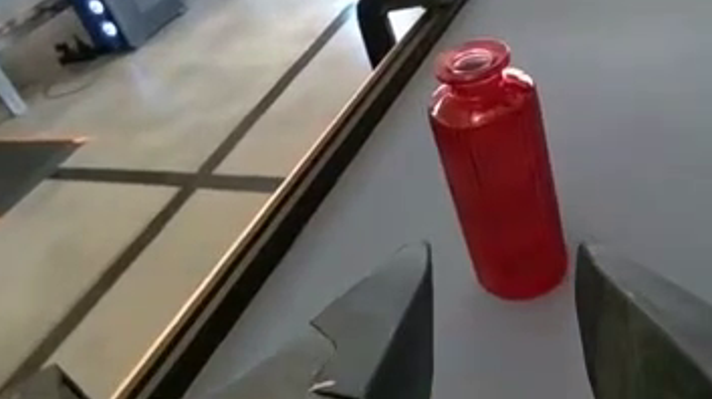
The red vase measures 4.9 centimetres across.
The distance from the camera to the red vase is 28.9 centimetres.
